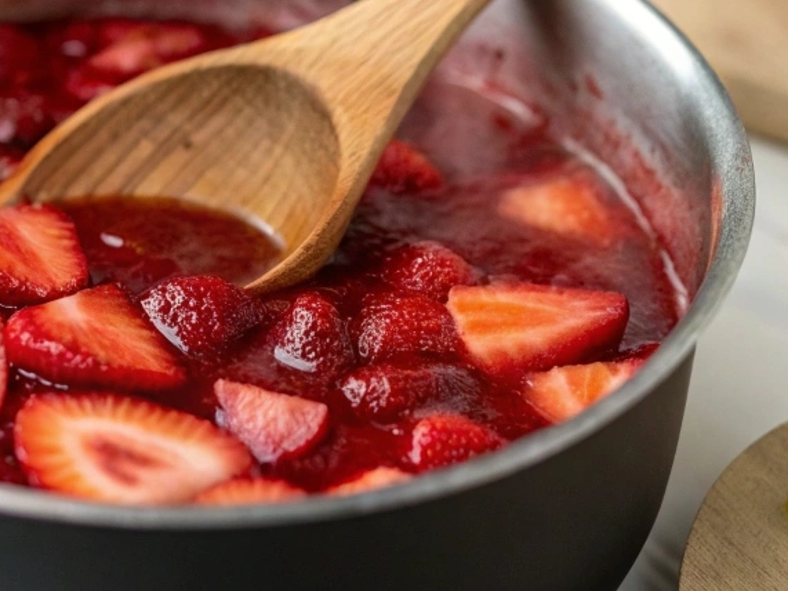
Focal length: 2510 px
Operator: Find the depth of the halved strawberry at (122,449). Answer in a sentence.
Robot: The camera sees the halved strawberry at (122,449) at a depth of 41.6 centimeters.
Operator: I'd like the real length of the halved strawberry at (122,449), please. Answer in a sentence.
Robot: Based on the photo, the length of the halved strawberry at (122,449) is estimated at 3.9 centimeters.
